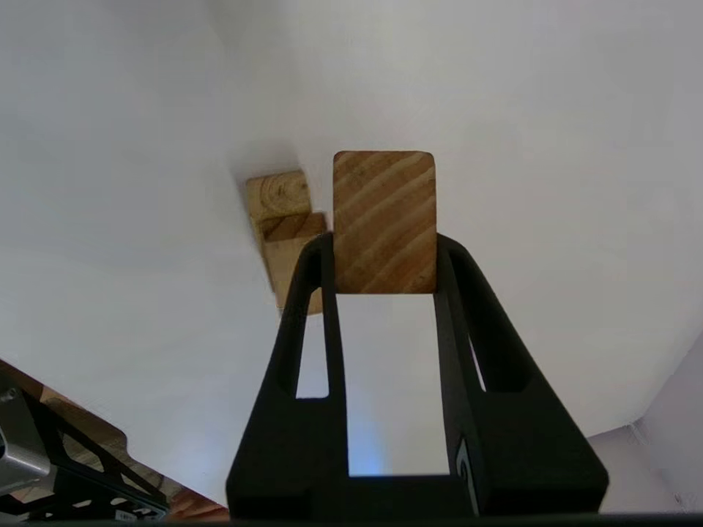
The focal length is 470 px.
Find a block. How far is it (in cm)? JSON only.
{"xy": [383, 180], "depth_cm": 10.9}
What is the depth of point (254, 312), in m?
0.312
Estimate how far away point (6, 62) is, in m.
0.172
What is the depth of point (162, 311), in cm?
29.2
